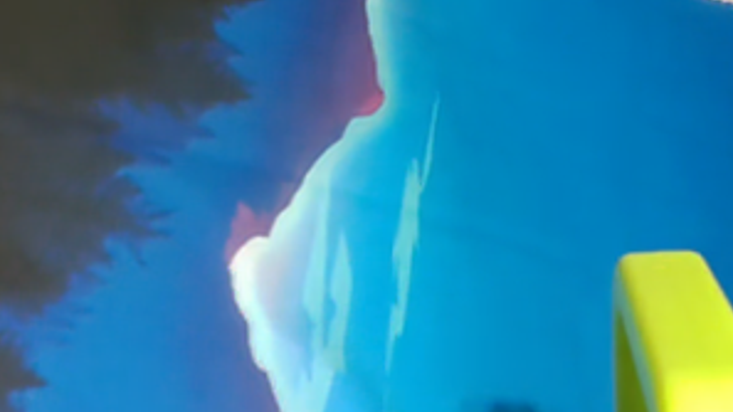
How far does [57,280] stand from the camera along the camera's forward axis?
55.5 centimetres

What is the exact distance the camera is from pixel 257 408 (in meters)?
0.56

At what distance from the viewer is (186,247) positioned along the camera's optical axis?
22.82 inches

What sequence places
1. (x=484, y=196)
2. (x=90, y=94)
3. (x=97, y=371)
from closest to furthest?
1. (x=97, y=371)
2. (x=90, y=94)
3. (x=484, y=196)

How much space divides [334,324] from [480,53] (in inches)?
7.97

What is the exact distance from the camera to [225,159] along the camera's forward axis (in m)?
0.60

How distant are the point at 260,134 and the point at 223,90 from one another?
0.103 feet

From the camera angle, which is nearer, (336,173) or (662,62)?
(336,173)

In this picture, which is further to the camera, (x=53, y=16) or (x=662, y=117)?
(x=662, y=117)

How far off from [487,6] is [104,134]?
24.9 centimetres

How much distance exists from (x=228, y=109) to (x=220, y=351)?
13.5 cm

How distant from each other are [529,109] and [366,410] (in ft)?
0.71

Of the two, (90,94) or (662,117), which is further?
(662,117)

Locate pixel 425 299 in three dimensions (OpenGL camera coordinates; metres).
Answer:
(0.032, -0.051, -0.607)

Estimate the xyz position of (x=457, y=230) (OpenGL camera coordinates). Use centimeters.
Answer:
(5.1, -1.4, -63.0)

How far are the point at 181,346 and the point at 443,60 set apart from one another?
9.26 inches

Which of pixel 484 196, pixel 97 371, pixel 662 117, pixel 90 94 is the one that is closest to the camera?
pixel 97 371

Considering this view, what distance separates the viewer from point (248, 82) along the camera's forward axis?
62.7 cm

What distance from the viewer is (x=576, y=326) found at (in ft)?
2.06

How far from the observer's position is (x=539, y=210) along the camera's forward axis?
2.137 ft

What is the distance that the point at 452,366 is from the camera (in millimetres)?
596

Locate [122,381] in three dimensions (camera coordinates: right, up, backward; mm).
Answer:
(-114, -83, -545)

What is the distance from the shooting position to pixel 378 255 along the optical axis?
0.61 m
